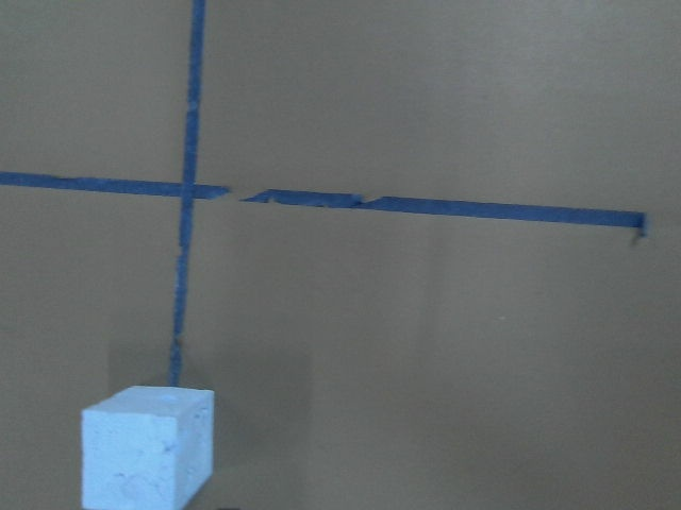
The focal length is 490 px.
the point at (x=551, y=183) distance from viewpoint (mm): 309
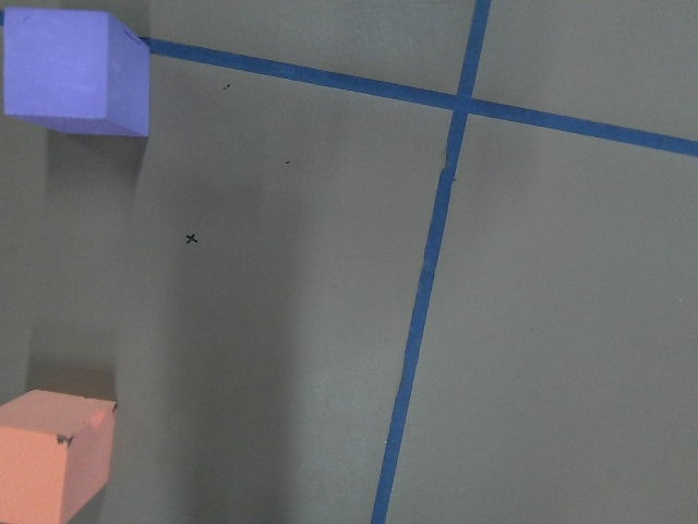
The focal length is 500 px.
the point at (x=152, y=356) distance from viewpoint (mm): 352
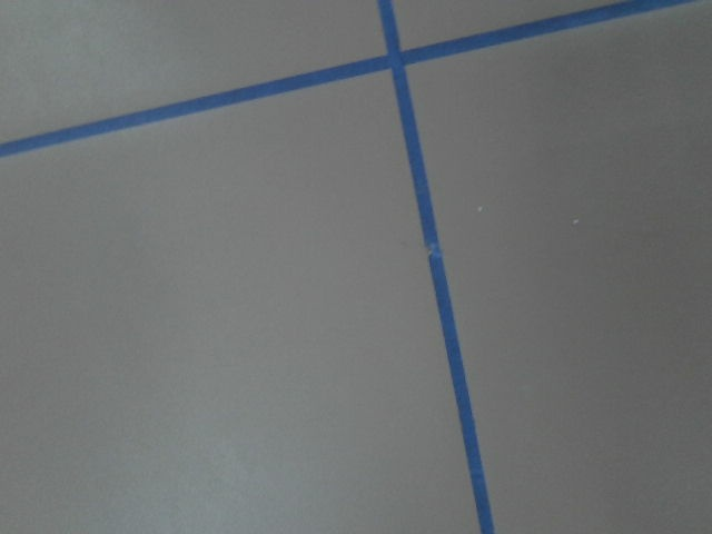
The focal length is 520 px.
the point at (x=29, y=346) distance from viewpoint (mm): 401
